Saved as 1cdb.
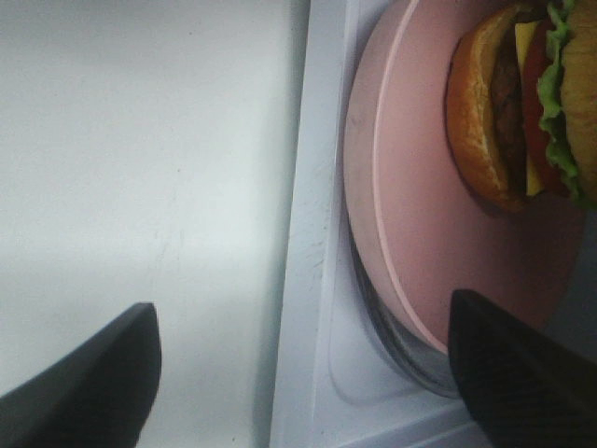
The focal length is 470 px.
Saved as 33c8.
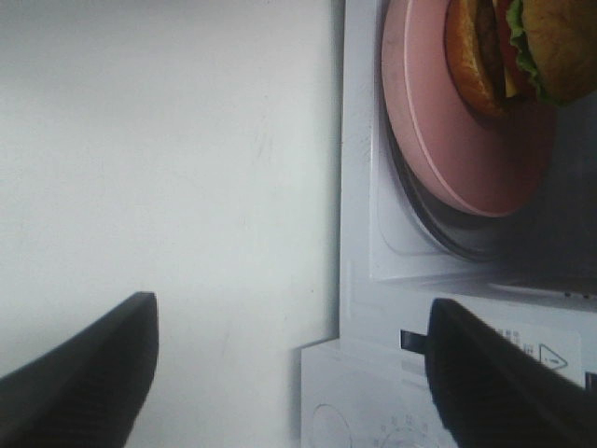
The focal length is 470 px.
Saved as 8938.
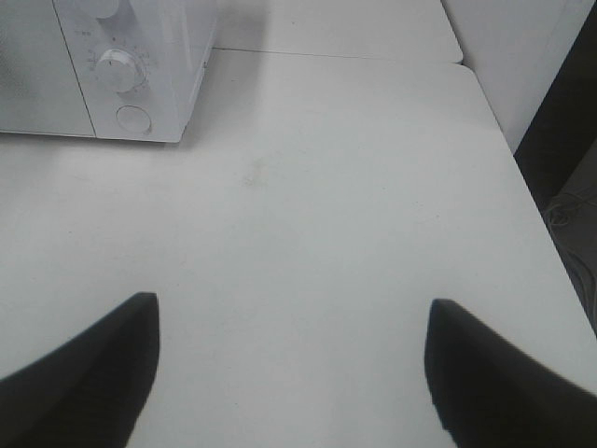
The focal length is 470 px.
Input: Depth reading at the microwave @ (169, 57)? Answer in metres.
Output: 0.454
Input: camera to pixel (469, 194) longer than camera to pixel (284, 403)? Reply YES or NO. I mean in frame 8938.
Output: YES.
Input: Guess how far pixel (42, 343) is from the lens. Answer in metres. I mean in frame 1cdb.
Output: 0.184
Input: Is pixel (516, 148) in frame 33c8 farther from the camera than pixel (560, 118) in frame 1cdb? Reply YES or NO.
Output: YES.
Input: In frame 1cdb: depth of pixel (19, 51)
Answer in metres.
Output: 0.172
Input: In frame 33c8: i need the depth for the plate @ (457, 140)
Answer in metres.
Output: 0.340
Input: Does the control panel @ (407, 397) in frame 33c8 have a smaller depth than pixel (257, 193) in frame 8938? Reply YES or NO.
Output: YES.
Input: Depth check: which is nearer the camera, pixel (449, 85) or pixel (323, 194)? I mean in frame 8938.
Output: pixel (323, 194)
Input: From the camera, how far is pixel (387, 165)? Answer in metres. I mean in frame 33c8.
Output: 0.304
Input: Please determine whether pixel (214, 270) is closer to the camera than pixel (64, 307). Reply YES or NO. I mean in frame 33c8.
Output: NO.
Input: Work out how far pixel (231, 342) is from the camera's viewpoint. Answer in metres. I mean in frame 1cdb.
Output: 0.240
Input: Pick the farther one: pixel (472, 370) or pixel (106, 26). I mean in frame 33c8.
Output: pixel (106, 26)
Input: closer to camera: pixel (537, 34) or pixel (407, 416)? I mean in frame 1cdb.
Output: pixel (537, 34)
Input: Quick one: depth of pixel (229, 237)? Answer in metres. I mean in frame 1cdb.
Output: 0.234
